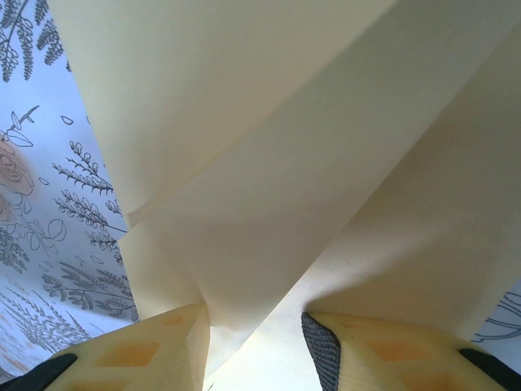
You point straight at the orange rose at 15,177 after moving 0.09 m left and 0.03 m up.
Depth-wise, along the approach, the orange rose at 15,177 lies in front of the fingers by 0.04 m.
